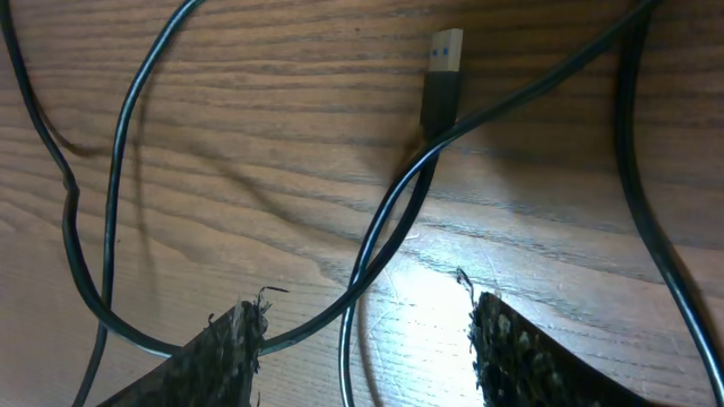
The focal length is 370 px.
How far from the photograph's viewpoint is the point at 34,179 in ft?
0.758

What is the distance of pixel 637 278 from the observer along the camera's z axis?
118mm

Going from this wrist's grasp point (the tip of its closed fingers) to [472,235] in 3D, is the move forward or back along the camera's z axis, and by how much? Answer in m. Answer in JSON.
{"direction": "forward", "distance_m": 0.040}

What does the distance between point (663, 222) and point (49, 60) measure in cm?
29.1

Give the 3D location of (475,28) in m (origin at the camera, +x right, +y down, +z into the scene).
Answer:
(0.038, -0.056, 0.119)

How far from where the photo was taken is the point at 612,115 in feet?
0.362

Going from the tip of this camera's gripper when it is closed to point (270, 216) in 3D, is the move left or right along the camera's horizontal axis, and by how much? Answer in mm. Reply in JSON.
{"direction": "left", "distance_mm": 40}

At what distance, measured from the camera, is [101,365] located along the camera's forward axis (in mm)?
252

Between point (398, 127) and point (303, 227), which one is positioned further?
point (303, 227)

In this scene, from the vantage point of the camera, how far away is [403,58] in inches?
5.11

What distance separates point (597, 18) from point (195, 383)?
5.54 inches

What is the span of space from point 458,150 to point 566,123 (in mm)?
34

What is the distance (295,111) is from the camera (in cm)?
15.0

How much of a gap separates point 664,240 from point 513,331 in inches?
2.86

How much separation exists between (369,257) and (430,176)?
41 millimetres

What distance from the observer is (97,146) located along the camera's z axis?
0.201 m

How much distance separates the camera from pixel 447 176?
5.26 inches

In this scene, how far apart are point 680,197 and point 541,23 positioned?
2.64 inches

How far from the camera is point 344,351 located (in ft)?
0.536

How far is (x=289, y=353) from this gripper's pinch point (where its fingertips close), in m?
0.103

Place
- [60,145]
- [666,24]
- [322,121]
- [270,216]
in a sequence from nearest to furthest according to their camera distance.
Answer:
[666,24], [322,121], [270,216], [60,145]

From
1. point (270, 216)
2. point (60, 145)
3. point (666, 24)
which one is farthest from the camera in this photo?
point (60, 145)

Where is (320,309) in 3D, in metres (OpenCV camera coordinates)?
(-0.017, 0.049, 0.169)

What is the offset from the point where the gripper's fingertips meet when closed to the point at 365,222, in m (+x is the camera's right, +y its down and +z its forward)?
(0.003, -0.027, 0.055)

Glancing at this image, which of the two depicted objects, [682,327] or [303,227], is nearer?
[682,327]

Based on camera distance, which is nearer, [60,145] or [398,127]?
[398,127]

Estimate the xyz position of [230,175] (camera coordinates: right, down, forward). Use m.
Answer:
(-0.060, -0.012, 0.171)
